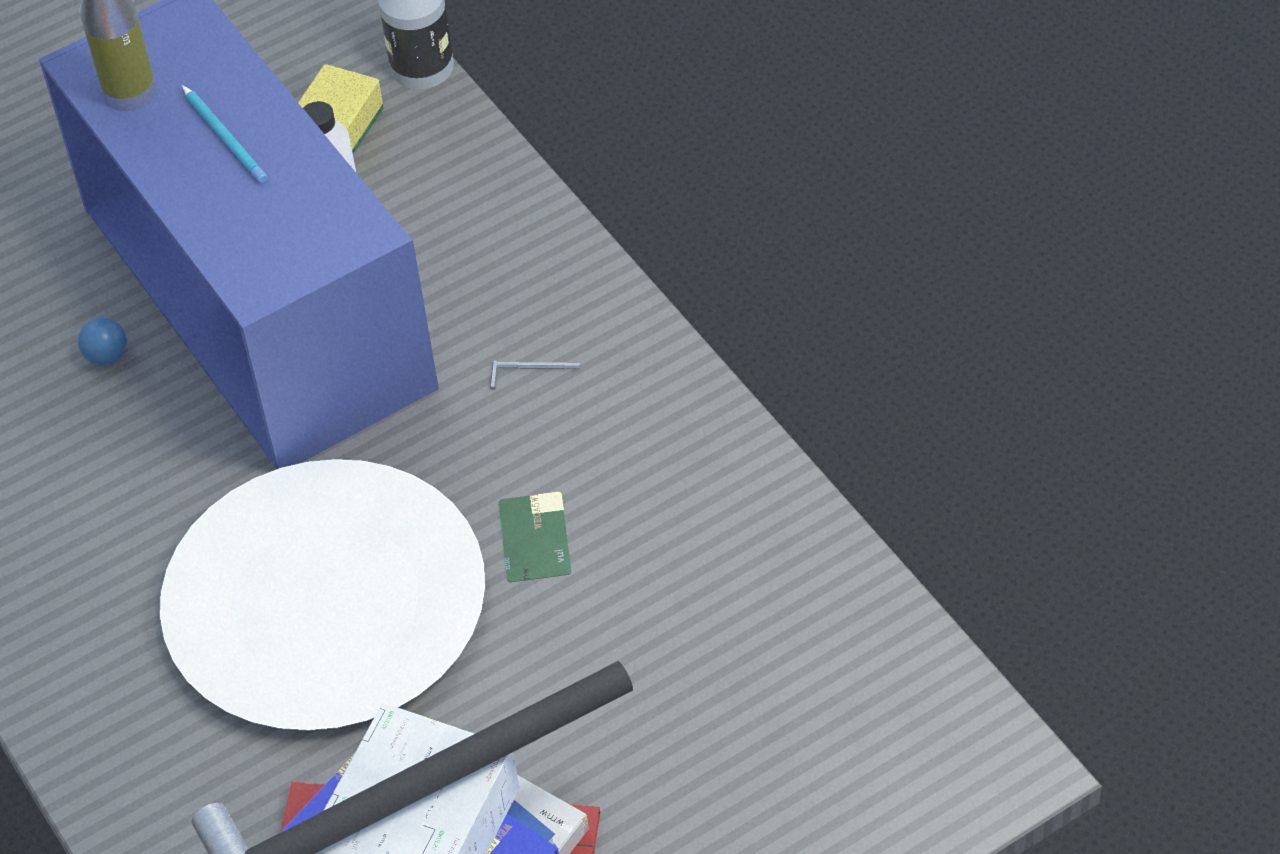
From the camera's point of view, how much farther is the spot at [1239, 522] than the spot at [383, 108]? A rough figure will do. Reply in plain English.
Answer:
Roughly 0.7 m.
What's the range from the camera to the plate located at [322, 594]? A rough figure will do. Reply in plain English.
Answer:
I'd estimate 2.4 m.
Give the depth of the hex key located at [527, 365] relative to the camera. A rough figure will do. Reply in plain English.
Answer:
Its depth is about 2.6 m.
